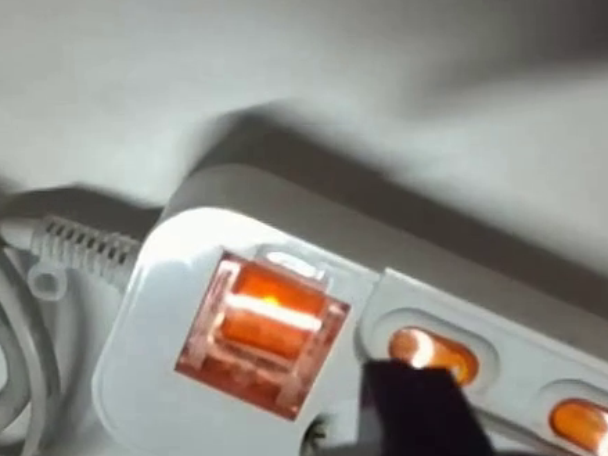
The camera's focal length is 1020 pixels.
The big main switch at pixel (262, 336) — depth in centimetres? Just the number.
24.0
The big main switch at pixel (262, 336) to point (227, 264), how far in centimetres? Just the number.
2.0
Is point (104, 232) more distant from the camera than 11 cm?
Yes
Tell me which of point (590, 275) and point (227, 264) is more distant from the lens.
point (590, 275)
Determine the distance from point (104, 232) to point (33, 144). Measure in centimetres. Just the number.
3.1
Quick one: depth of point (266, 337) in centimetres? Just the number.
24.0
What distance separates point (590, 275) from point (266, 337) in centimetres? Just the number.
8.9
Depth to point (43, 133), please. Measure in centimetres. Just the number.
27.0
